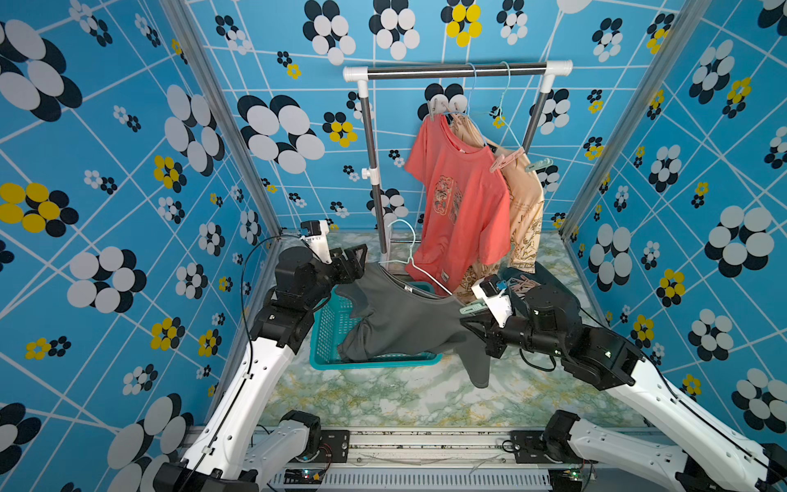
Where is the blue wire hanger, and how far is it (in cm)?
(482, 134), 77.2 cm
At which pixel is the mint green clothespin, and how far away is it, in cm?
(534, 167), 62.2 cm
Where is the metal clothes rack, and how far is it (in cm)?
(371, 174), 82.6 cm
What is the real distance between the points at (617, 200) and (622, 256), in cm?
18.4
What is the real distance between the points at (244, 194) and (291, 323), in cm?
72.0
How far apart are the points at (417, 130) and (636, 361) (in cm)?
78.4
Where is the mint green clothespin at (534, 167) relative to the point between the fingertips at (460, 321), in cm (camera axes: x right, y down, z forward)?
14.7, -32.2, -2.2
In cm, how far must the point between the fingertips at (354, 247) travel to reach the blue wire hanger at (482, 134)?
43.6
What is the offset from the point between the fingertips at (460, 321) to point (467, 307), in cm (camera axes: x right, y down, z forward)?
0.7, -3.5, -3.0
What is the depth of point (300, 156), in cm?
101.5
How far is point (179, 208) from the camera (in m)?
0.745
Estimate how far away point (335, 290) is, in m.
0.915
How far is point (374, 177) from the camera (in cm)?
83.4
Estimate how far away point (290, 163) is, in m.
1.033
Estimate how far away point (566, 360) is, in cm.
46.8
